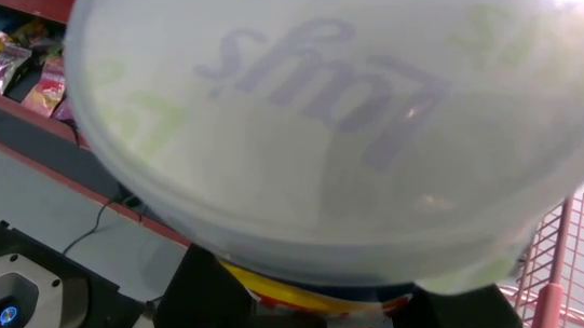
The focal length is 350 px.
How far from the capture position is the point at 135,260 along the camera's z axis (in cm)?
116.1

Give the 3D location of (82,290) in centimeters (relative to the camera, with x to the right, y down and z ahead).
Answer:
(-20.3, 12.3, 33.7)

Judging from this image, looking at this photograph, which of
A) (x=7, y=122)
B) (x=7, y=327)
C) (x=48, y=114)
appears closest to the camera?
(x=7, y=327)

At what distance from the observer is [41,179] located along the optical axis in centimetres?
129.7

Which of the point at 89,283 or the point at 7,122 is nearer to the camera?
the point at 89,283

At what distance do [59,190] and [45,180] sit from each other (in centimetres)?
8.0

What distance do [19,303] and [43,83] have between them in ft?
2.508

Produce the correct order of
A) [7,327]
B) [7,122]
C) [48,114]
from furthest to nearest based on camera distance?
[7,122]
[48,114]
[7,327]

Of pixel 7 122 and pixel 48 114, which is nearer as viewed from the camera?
pixel 48 114

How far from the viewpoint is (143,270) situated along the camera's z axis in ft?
3.750

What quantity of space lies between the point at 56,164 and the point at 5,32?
46.8 centimetres

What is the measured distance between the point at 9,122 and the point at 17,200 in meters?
0.341

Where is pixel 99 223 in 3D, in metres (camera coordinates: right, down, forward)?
(-0.681, 0.212, 1.233)

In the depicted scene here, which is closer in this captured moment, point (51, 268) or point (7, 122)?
point (51, 268)

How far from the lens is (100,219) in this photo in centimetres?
124.1

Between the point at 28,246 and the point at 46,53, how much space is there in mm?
836

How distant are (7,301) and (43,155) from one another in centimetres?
116.0

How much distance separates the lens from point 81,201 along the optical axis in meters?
1.246

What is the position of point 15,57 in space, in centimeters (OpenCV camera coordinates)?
(-75.7, -29.1, 94.6)

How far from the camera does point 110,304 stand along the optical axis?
33.3 cm

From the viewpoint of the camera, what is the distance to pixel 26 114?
2.916ft

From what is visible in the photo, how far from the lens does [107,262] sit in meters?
1.171

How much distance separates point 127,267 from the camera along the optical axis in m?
1.155
